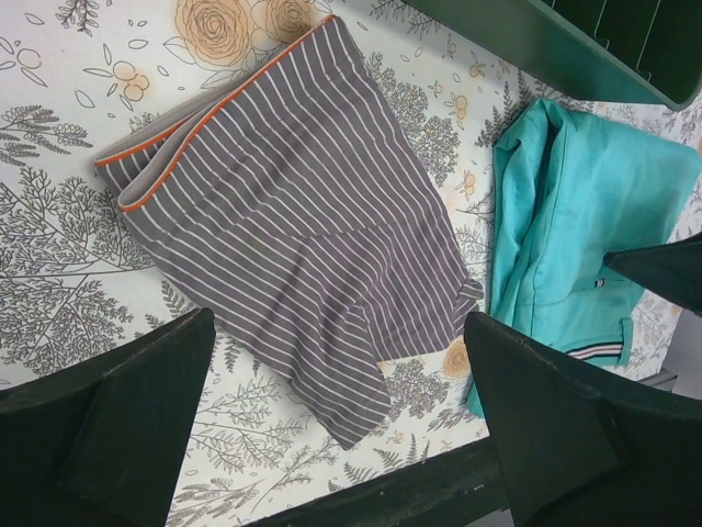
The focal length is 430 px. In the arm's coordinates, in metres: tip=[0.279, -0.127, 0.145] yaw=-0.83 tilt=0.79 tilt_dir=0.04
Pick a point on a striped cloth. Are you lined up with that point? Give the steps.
Striped cloth: at (279, 194)
Going straight down, the gripper lands at: (223, 244)
Offset right in the image: about 0.031 m
Offset up in the image: about 0.028 m
Image right, in the arm's axes = (cos(yaw), sin(yaw)) = (cos(-0.83), sin(-0.83)) = (0.675, -0.738)
Image up, in the arm's axes = (-sin(yaw), cos(yaw)) = (0.738, 0.675)
Move = offset right * image right + offset up * image up = 0.031 * (0.675, -0.738) + 0.028 * (0.738, 0.675) = (0.042, -0.004) m
Target = tip + move = (0.279, -0.127) + (0.042, -0.004) = (0.321, -0.131) m
Length of the move = sqrt(0.042^2 + (-0.004)^2) = 0.042 m
Lined up (within 0.02 m)? 0.042 >= 0.02, so no
